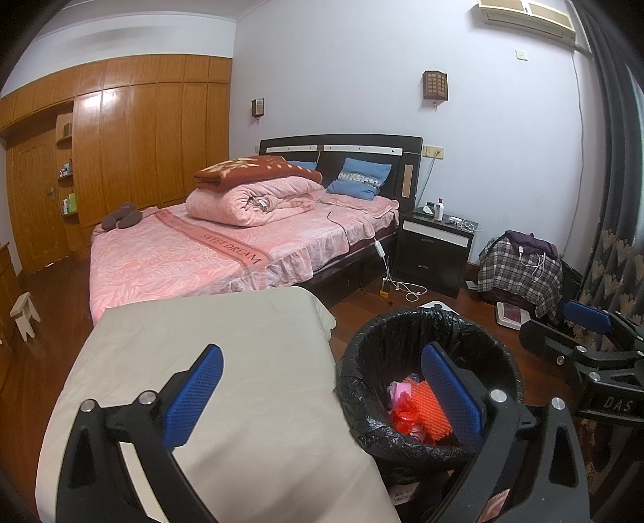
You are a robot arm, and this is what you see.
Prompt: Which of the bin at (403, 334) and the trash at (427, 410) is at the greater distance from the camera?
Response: It would be the bin.

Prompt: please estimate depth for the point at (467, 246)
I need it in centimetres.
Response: Roughly 130.9 cm.

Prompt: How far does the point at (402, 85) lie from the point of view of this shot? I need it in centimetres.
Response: The depth is 145.7 cm.

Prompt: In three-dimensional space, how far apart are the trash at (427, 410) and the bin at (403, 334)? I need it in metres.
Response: About 0.174 m apart.

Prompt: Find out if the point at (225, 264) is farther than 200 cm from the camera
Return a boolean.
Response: False

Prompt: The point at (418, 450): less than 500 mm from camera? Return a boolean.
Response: True

